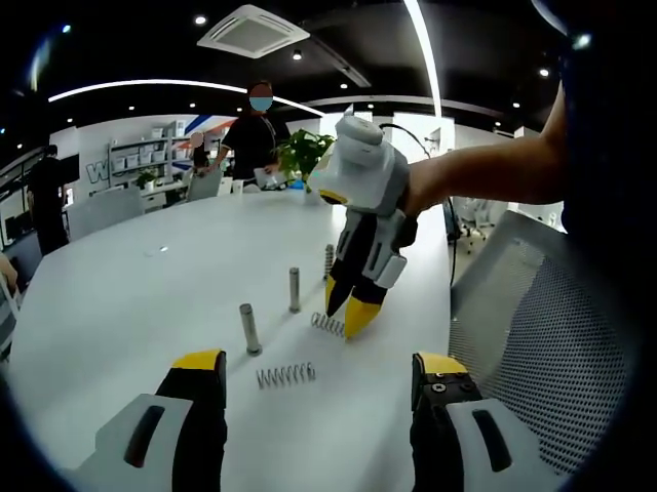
For the spot at [435, 111] versus the spot at [376, 416], closer to the camera is the spot at [376, 416].
Between the spot at [230, 421] and the spot at [295, 251], the greater distance from the camera belongs to the spot at [295, 251].
Taking depth into account, the spot at [230, 421] and the spot at [297, 137] are 36 in apart.
The range from the camera to the spot at [297, 137] is 32 in.
In terms of distance to the camera, between the spot at [156, 272] and the spot at [165, 235] the larger belongs to the spot at [165, 235].
